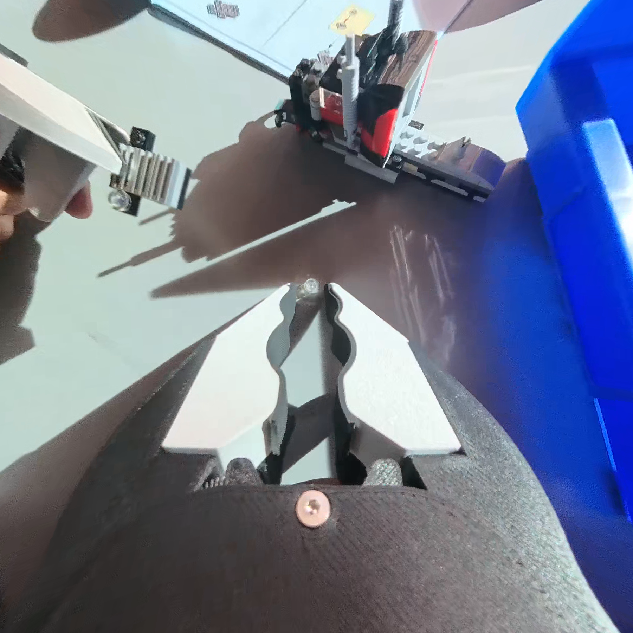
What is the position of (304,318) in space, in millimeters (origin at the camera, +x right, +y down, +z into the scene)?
(-6, 1, 154)

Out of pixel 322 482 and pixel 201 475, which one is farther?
pixel 322 482

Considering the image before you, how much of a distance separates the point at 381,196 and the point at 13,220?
0.234 m

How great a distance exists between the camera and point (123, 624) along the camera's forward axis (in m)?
0.039

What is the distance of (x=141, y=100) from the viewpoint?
19.4 cm

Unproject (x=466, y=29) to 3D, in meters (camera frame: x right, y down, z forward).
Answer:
(0.099, -0.190, 0.186)

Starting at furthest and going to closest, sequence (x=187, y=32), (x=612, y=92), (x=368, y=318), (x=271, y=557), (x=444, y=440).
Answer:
(x=187, y=32), (x=612, y=92), (x=368, y=318), (x=444, y=440), (x=271, y=557)

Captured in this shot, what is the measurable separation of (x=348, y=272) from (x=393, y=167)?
0.206 feet

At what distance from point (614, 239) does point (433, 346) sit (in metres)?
0.077

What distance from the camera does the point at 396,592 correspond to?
42 mm

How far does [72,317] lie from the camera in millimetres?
164

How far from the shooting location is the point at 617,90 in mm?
129

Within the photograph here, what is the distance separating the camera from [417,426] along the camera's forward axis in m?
0.070

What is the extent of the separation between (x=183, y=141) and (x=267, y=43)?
3.64 inches

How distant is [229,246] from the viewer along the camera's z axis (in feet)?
0.546

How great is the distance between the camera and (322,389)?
0.146 metres

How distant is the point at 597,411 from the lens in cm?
13.4

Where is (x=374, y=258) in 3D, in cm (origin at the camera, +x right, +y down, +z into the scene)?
(3.2, -3.3, 15.9)

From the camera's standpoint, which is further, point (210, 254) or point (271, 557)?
point (210, 254)

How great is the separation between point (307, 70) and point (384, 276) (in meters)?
0.117

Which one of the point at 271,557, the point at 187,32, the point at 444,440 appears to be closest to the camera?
the point at 271,557

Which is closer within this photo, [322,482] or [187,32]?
[322,482]

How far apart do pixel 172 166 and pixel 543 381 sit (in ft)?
0.615
